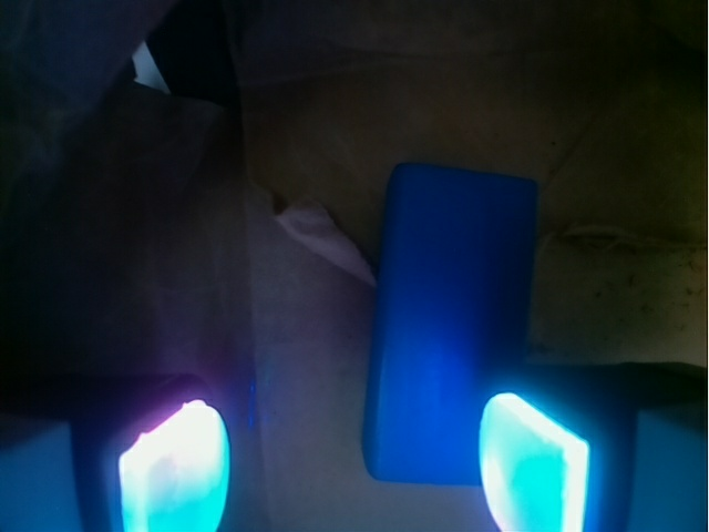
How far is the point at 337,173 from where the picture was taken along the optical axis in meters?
0.092

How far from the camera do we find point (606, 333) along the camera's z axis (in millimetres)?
88

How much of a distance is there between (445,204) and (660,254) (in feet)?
0.212

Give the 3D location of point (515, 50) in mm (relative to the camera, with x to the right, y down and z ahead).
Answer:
(47, -58, 92)

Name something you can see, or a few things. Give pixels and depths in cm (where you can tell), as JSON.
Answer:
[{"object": "bag wall", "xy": [123, 198]}, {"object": "blue block", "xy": [454, 321], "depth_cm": 7.1}]

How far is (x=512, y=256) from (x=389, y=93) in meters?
0.052

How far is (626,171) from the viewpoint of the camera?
9.0cm

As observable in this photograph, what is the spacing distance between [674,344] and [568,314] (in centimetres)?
2.8

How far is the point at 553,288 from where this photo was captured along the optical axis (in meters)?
0.092

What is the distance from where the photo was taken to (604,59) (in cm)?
9.1

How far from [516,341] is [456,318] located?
0.043ft

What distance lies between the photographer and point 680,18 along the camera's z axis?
8.7cm

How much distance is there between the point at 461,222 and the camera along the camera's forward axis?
7.1cm

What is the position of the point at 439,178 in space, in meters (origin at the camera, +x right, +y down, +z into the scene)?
(0.020, -0.018, 0.071)

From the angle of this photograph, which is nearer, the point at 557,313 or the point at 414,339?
the point at 414,339

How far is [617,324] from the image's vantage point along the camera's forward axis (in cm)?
8.8
